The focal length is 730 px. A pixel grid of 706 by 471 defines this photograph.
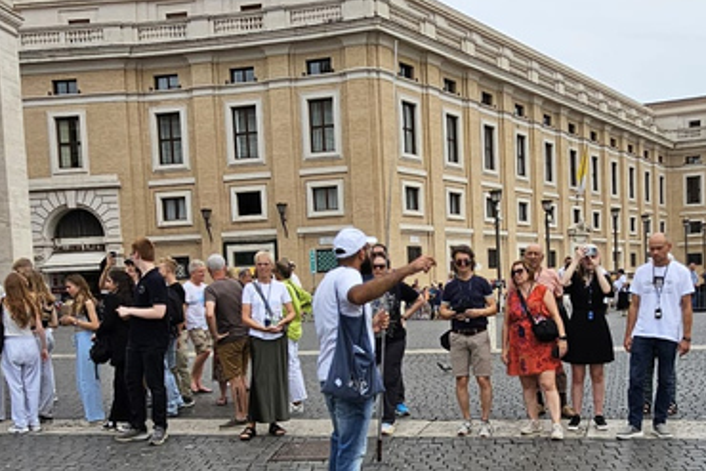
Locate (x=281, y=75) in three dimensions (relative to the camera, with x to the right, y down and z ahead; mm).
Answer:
(-3161, -7271, 32540)

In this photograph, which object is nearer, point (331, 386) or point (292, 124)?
point (331, 386)

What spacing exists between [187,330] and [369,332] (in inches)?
225

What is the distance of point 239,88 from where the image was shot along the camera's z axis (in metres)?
33.4

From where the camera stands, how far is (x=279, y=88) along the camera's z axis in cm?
3261

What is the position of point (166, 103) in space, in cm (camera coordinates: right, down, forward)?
(-857, -621, 3420)

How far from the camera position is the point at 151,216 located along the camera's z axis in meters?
34.5

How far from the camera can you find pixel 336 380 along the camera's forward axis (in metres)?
4.64

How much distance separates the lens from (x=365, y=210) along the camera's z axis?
31.4 m

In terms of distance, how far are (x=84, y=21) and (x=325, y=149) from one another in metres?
17.5

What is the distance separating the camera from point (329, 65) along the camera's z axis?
32042mm

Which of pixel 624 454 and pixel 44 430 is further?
pixel 44 430

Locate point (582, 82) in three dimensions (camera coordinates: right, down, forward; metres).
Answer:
(16.49, -10.95, 50.07)

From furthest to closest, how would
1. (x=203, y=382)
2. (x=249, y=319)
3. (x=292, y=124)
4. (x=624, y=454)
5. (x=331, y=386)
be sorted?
1. (x=292, y=124)
2. (x=203, y=382)
3. (x=249, y=319)
4. (x=624, y=454)
5. (x=331, y=386)

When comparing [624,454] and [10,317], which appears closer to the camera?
[624,454]

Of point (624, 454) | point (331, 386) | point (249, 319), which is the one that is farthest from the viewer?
point (249, 319)

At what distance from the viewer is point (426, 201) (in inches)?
1329

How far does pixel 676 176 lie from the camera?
59.3m

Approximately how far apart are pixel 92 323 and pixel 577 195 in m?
40.7

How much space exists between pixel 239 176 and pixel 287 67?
5409 millimetres

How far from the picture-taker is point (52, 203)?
3499 centimetres

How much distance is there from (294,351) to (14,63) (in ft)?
67.8

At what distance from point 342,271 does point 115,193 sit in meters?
31.7
